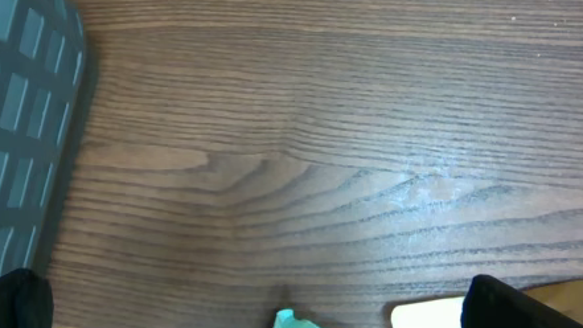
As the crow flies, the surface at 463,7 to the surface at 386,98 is 3.1 in.
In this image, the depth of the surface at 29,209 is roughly 8.6 in.
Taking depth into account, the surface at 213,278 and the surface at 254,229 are 1.6 in apart.
